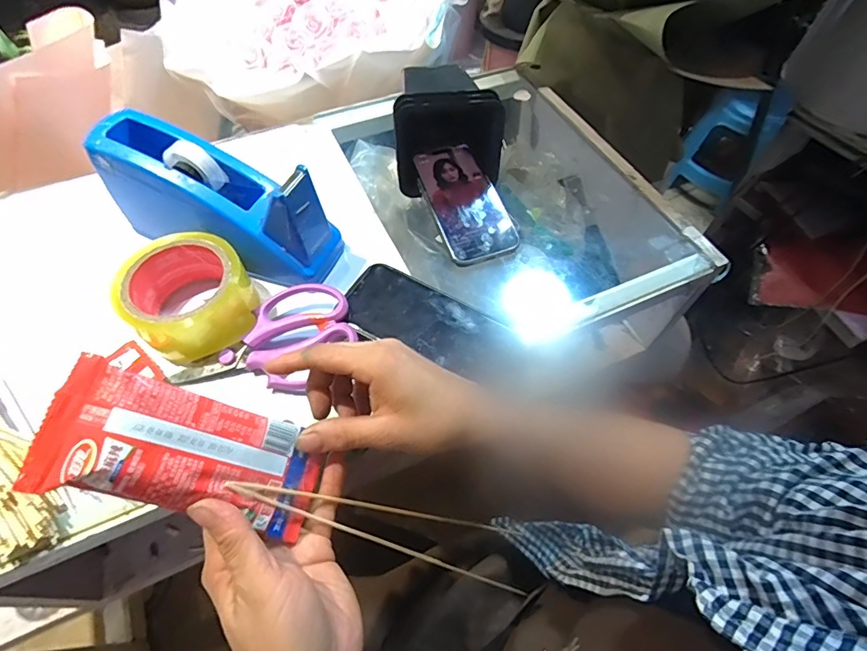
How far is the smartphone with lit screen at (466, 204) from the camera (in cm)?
47.5
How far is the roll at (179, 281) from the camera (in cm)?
39.3
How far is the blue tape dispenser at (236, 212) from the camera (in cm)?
42.5
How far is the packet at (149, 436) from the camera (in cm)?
24.3
